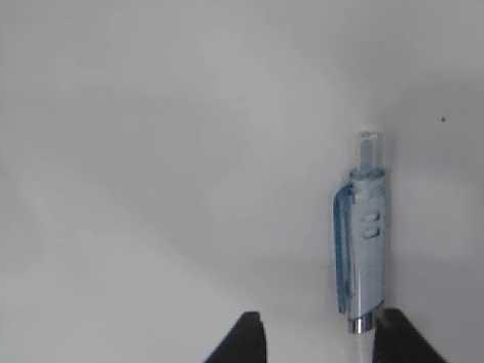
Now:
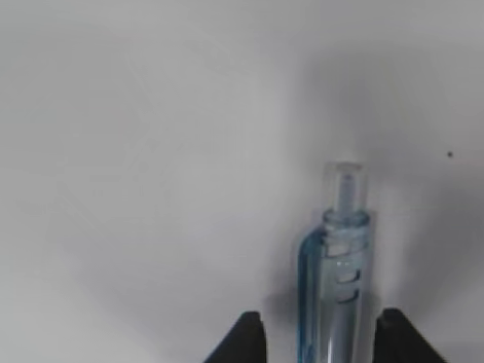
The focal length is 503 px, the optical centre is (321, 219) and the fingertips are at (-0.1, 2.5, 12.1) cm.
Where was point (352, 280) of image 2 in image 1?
[374, 220]
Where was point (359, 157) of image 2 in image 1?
[375, 127]
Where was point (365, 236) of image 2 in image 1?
[382, 185]
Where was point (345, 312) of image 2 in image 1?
[371, 246]
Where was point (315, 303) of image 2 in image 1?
[348, 243]
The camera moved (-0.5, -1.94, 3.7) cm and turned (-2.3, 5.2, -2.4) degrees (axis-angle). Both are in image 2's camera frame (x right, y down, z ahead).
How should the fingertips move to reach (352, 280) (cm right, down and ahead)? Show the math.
In image 1: (374, 220)
Lens distortion: small
With the camera's turn undone = (374, 220) rotated by (2.3, -5.2, 2.4) degrees = (329, 201)
Disparity in y = 201 − 280 = -79 px
Pixels from centre = 201 − 219 = -18 px
Depth = (focal length × move down − pixels from centre × move ahead) ÷ disparity = (503 × (-1.94) − (-18) × 3.7) ÷ (-79) = (-975.82 − (-66.6)) ÷ (-79) = -909.22 ÷ (-79) = 11.5 cm
Right of the camera = (x − centre x) × depth ÷ focal length = (352 − 321) × 11.5 ÷ 503 = 0.7 cm
Down from the camera = (y − centre y) × depth ÷ focal length = (280 − 219) × 11.5 ÷ 503 = 1.4 cm
Offset = (right, down, depth) − fingertips = (0.7, 1.4, 11.5) − (-0.1, 2.5, 12.1) = (0.8, -1.1, -0.6) cm
Is that point where the fingertips would close? maybe
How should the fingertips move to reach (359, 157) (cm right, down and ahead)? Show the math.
In image 1: (375, 127)
Lens distortion: small
With the camera's turn undone = (375, 127) rotated by (2.3, -5.2, 2.4) degrees = (334, 108)
Disparity in y = 108 − 157 = -49 px
Pixels from centre = 108 − 219 = -111 px
Depth = (focal length × move down − pixels from centre × move ahead) ÷ disparity = (503 × (-1.94) − (-111) × 3.7) ÷ (-49) = (-975.82 − (-410.7)) ÷ (-49) = -565.12 ÷ (-49) = 11.5 cm
Right of the camera = (x − centre x) × depth ÷ focal length = (359 − 321) × 11.5 ÷ 503 = 0.9 cm
Down from the camera = (y − centre y) × depth ÷ focal length = (157 − 219) × 11.5 ÷ 503 = -1.4 cm
Offset = (right, down, depth) − fingertips = (0.9, -1.4, 11.5) − (-0.1, 2.5, 12.1) = (1.0, -3.9, -0.6) cm
Is that point where the fingertips would close? no
